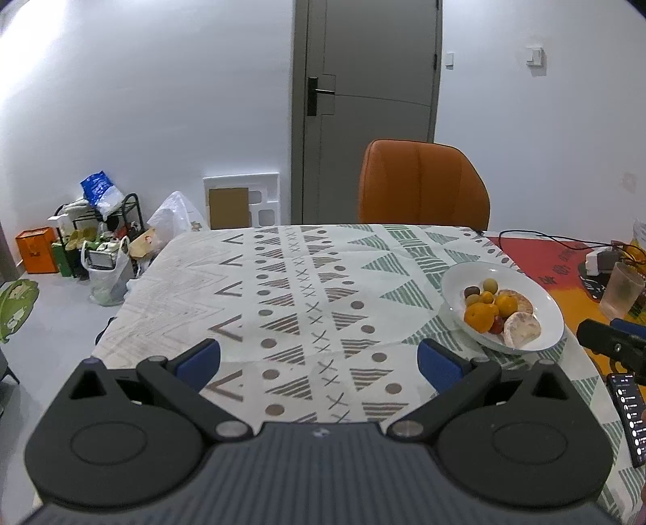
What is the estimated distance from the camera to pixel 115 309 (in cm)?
143.7

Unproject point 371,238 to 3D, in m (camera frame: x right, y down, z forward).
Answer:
(0.103, -0.064, 0.601)

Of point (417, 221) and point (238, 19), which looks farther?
point (238, 19)

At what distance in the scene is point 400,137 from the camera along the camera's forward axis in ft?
5.59

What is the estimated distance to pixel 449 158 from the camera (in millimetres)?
890

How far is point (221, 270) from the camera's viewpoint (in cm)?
48.3

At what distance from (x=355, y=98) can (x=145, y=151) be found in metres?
1.32

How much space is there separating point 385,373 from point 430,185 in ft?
2.50

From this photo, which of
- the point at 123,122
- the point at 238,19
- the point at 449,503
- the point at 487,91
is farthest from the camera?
the point at 123,122

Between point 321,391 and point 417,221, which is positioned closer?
point 321,391

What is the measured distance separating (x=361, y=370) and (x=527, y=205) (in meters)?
1.13

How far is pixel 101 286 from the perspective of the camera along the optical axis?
1410 mm

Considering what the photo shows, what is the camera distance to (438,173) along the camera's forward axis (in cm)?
89.5

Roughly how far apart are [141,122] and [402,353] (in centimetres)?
189.3

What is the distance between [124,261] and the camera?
4.735 feet

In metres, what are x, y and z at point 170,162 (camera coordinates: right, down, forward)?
(-0.917, -0.658, 1.592)

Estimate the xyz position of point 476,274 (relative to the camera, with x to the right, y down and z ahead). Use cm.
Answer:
(25.9, 0.8, 45.3)

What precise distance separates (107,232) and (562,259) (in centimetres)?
219.6

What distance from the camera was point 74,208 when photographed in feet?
4.69

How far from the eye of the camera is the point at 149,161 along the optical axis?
156.5 cm

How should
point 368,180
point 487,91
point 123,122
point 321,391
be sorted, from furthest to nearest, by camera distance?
point 123,122, point 487,91, point 368,180, point 321,391

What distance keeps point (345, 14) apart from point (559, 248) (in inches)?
64.12
